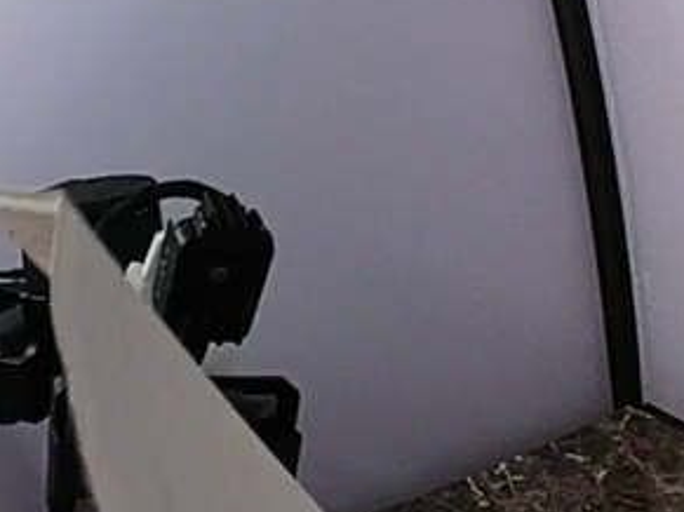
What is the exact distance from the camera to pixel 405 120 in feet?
2.77

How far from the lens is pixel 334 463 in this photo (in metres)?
0.89

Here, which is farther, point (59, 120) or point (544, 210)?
point (544, 210)

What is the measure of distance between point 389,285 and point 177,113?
11.42 inches

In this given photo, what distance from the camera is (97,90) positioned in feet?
2.42

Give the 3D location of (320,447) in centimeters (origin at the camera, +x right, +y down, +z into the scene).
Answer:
(-2.2, 21.2, 87.9)

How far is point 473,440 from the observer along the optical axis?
0.94m

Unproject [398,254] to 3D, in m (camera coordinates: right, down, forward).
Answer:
(0.060, -0.001, 0.868)

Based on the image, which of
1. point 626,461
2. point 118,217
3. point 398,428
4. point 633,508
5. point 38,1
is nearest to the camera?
point 118,217

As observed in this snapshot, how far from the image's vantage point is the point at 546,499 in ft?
2.65

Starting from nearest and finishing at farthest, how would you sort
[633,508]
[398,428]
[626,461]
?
1. [633,508]
2. [626,461]
3. [398,428]

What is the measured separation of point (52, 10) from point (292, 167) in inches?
11.28

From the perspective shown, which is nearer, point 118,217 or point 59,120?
point 118,217

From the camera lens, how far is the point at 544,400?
965 mm

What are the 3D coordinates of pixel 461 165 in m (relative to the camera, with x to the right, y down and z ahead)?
(0.132, -0.098, 0.875)

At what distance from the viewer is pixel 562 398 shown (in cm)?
97.4

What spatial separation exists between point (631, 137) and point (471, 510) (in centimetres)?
44.4

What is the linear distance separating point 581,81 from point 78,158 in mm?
561

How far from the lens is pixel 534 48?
2.892 feet

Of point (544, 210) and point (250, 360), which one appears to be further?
point (544, 210)

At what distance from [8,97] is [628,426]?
0.77 metres

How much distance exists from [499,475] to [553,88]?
0.44m

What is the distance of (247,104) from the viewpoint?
31.01 inches
